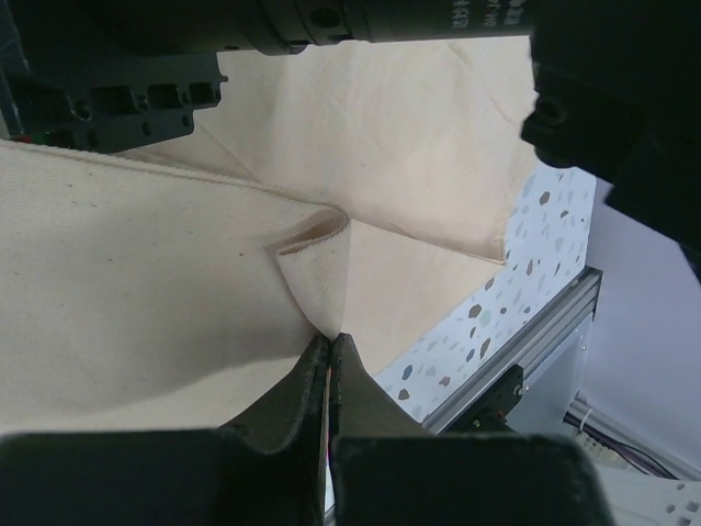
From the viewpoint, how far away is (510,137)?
0.354 metres

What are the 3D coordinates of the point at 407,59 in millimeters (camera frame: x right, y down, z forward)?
(35, -123, 258)

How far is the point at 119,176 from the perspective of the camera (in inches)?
4.10

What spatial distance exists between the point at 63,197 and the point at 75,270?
2.0 cm

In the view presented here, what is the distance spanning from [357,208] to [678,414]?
0.649 meters

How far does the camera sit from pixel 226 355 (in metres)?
0.148

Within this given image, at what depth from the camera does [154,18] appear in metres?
0.091

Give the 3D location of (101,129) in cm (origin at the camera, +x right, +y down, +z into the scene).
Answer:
(-6.2, -3.3, 10.6)

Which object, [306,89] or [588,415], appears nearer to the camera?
[306,89]

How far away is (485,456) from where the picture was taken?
32 millimetres

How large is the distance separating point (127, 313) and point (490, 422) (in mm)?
473

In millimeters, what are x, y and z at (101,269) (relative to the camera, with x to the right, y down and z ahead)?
(-66, 2, 113)

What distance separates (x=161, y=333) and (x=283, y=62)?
146mm

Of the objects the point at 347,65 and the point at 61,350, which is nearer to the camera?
the point at 61,350

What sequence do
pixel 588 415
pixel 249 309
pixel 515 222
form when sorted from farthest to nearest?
pixel 588 415, pixel 515 222, pixel 249 309

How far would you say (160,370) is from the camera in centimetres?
13.7

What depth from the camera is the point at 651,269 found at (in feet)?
1.765

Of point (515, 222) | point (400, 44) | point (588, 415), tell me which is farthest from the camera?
point (588, 415)

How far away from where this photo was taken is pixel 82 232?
10.6 centimetres

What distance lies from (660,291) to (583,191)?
0.189 m

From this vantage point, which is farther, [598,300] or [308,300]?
[598,300]

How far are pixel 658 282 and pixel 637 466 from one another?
0.366 m

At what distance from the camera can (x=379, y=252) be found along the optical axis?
0.912ft
